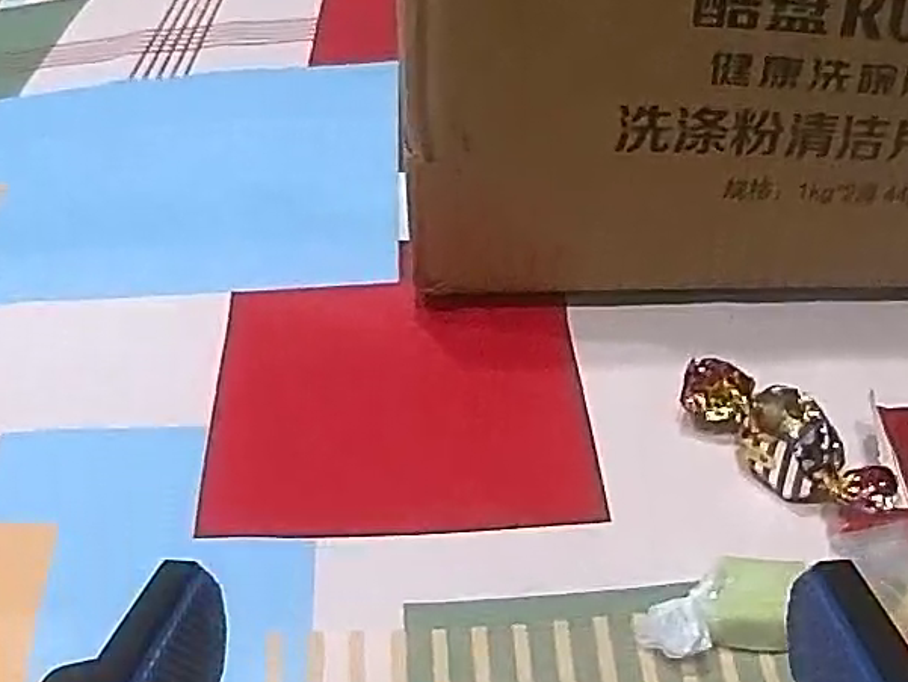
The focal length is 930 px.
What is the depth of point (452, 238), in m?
0.239
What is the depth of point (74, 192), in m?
0.301
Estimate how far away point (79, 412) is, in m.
0.225
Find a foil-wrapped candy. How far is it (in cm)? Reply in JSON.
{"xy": [790, 451], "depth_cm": 20.4}
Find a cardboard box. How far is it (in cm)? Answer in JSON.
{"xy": [741, 14], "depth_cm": 20.2}
